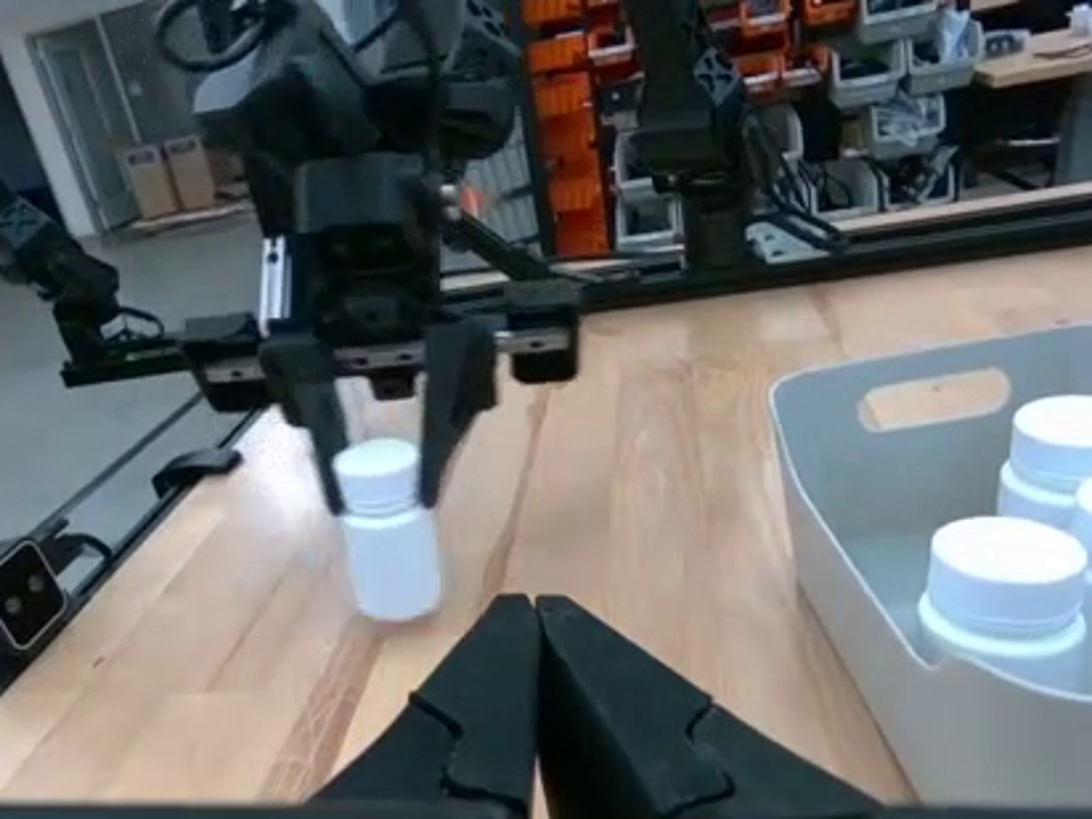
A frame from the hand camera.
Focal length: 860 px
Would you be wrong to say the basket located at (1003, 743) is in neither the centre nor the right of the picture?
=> yes
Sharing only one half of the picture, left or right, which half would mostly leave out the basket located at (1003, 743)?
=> left
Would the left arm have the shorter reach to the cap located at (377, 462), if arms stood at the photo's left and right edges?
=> yes
